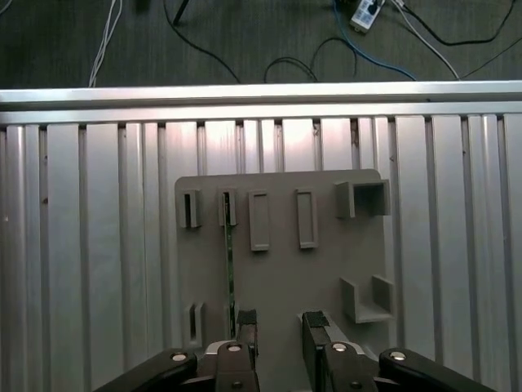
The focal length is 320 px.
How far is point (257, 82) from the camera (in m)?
1.193
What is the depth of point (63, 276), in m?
0.320
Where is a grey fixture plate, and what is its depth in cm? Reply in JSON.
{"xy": [308, 253], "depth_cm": 32.3}
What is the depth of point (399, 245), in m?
0.336
